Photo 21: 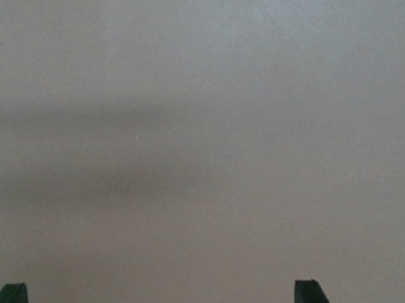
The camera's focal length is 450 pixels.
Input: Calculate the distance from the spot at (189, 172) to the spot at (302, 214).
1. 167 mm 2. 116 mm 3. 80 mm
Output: 1.
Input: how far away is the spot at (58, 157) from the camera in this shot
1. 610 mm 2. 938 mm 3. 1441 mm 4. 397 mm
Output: 1.
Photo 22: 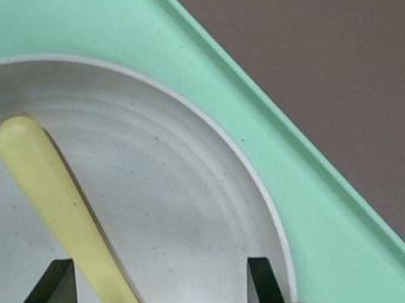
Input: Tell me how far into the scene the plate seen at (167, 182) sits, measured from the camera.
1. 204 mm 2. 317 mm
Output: 1.
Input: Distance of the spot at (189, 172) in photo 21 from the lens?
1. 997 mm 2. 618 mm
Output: 2.
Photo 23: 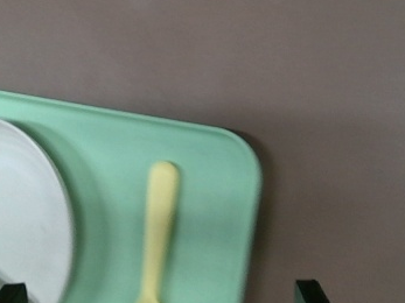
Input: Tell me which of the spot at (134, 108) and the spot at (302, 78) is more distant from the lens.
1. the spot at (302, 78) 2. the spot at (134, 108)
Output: 2.
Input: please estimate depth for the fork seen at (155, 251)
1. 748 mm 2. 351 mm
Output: 2.
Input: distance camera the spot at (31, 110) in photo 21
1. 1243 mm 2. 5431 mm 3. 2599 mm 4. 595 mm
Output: 4.
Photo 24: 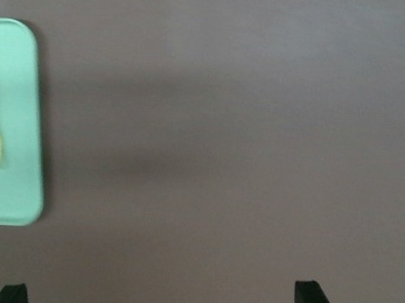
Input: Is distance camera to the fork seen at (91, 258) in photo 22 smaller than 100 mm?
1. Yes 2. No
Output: 2.
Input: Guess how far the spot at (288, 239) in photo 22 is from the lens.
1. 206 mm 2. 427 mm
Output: 1.
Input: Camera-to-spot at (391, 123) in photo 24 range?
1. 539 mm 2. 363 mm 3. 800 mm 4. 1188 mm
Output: 1.
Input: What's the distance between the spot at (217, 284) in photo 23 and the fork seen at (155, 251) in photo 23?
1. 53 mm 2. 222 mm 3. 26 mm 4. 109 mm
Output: 1.
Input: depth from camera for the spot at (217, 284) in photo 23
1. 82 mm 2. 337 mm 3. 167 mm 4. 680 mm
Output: 2.
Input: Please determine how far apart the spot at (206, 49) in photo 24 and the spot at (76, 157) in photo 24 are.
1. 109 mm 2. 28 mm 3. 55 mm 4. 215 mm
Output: 4.
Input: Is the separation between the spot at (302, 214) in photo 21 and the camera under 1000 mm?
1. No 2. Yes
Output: 2.
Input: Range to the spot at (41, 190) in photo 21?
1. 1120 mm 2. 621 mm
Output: 2.
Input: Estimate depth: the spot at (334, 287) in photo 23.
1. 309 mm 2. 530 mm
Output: 1.
